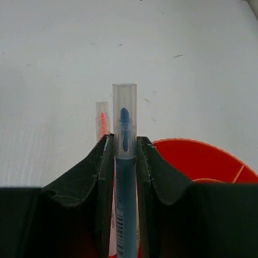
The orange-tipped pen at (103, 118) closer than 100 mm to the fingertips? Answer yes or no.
no
